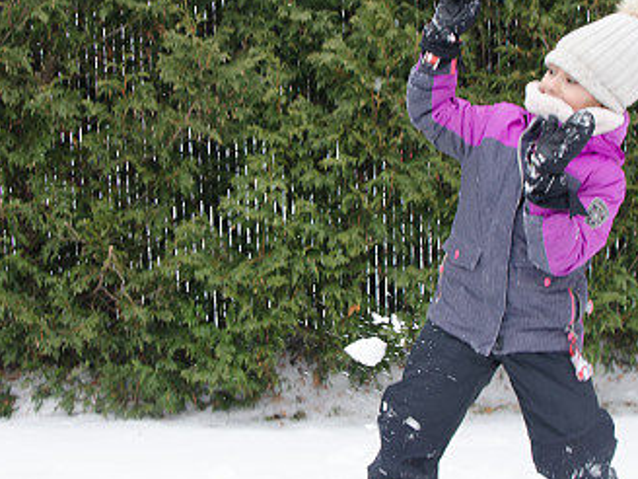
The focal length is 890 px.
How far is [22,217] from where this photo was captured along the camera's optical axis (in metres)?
4.68

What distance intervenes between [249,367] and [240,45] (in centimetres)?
177

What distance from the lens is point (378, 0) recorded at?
456cm

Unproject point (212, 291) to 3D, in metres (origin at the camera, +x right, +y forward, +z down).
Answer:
(-0.59, 4.94, 0.28)

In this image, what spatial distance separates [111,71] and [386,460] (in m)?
2.62

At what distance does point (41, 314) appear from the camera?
474 cm

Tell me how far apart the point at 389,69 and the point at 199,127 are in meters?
1.05

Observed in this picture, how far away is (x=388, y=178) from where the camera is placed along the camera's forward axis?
4.69 m

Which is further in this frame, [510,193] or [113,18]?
[113,18]

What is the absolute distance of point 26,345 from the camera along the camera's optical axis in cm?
489

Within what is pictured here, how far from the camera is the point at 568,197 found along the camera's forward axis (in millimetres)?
2693

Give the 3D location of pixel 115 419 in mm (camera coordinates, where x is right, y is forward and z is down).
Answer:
(-1111, 4891, 974)

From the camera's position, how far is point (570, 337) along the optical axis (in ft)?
9.57

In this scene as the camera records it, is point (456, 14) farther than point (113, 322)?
No

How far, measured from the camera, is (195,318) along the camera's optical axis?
4.75m

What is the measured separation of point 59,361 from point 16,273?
0.56 m

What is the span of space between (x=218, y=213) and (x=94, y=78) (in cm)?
100

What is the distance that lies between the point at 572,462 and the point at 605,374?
261cm

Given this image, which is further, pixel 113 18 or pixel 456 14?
pixel 113 18

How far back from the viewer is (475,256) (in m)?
2.97

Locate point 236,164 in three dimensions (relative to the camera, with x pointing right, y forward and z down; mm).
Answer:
(-464, 4939, -424)
